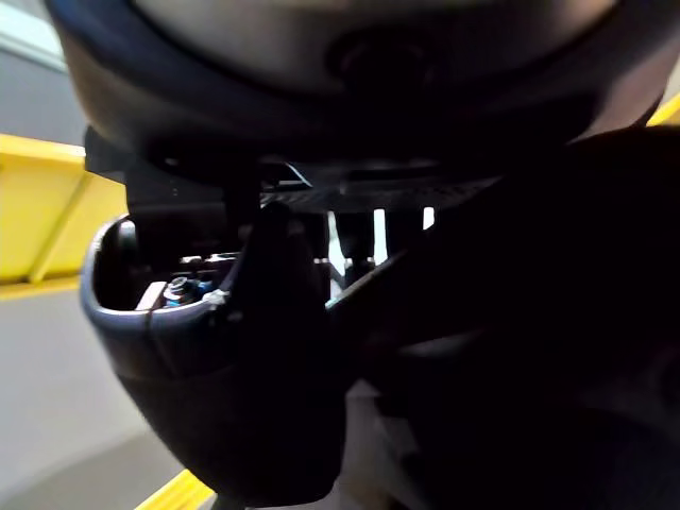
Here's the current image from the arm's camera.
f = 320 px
<question>Which is nearer to us in this shot, the dark housing seen at (223, 361) or pixel (266, 189)? Answer in a sentence.</question>
<answer>It looks like the dark housing seen at (223, 361) is nearer.</answer>
<question>camera to pixel (208, 420) distance pls
Answer in a sentence.</question>
<answer>Its depth is about 5.3cm.</answer>
<question>how far is the dark housing seen at (223, 361) from pixel (378, 204) in real life
Tell me briefly.</question>
<answer>Looks like 5.0cm.</answer>
<question>What depth does the camera see pixel (363, 182) at? Answer in a sentence.</question>
<answer>I'd say 6.6cm.</answer>
